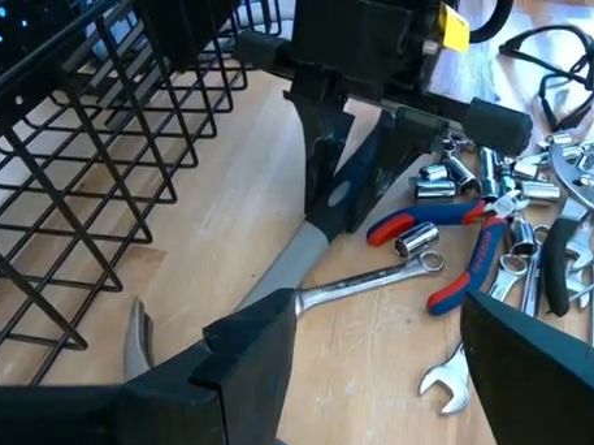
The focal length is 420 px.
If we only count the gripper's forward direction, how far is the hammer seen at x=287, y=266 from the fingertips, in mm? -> 127 millimetres
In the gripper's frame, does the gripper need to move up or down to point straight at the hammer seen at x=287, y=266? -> down
